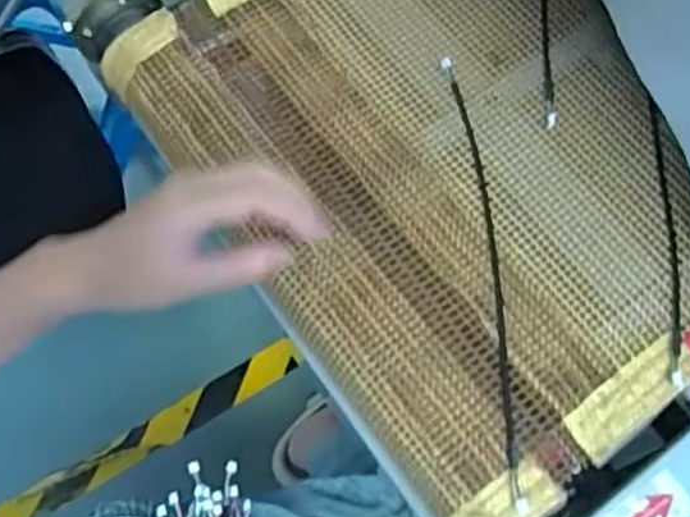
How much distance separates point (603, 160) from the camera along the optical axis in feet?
1.543

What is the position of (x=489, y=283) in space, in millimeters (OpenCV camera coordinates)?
(84, 15, 441)

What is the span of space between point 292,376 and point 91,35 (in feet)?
1.890

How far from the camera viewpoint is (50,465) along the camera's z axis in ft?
3.245

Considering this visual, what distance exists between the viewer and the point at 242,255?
1.235 feet

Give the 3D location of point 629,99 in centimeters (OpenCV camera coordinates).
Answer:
(18.5, -10.4, 48.3)

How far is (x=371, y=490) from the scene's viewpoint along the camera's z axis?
1.914ft

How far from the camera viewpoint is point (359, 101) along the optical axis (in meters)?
0.489

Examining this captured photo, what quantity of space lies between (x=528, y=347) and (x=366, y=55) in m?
0.218

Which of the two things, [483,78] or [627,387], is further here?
[483,78]

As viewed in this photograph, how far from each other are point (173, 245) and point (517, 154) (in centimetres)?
22.2

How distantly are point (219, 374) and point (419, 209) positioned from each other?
2.072ft

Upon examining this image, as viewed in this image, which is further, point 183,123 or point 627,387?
point 183,123

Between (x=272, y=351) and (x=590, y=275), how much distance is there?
0.645 meters

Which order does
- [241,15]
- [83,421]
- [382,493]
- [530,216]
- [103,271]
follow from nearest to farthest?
[103,271] < [530,216] < [241,15] < [382,493] < [83,421]

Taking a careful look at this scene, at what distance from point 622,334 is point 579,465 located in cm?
8.0

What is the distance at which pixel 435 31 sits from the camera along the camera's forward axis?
1.666 feet

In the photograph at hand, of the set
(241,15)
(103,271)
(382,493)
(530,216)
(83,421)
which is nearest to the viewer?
(103,271)

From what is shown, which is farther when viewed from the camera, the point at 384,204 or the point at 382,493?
the point at 382,493

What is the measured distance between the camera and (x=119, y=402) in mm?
1016

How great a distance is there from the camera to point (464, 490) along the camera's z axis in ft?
1.321

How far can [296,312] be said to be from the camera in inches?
17.77

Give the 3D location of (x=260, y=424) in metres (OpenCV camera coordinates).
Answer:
(-0.105, 0.209, 0.982)
